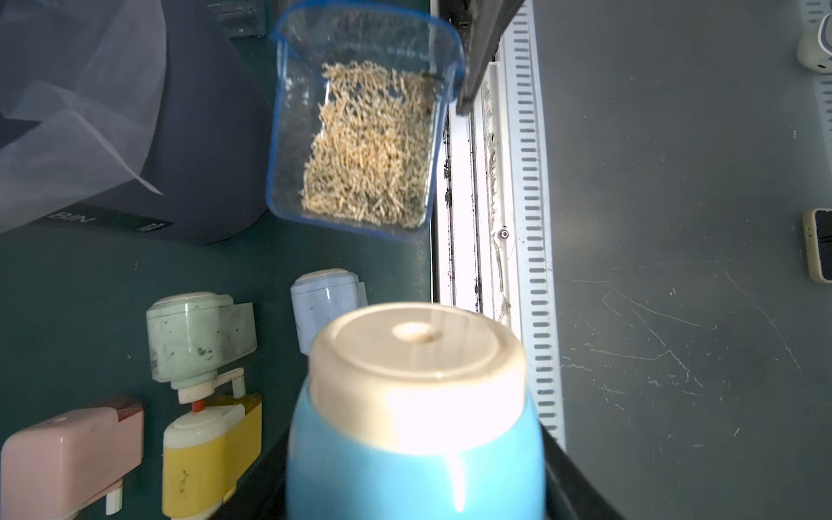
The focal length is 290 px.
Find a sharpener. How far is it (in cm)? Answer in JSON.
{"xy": [414, 405], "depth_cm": 5.1}
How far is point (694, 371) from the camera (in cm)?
31.1
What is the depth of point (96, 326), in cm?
32.0
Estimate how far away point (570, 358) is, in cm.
31.3
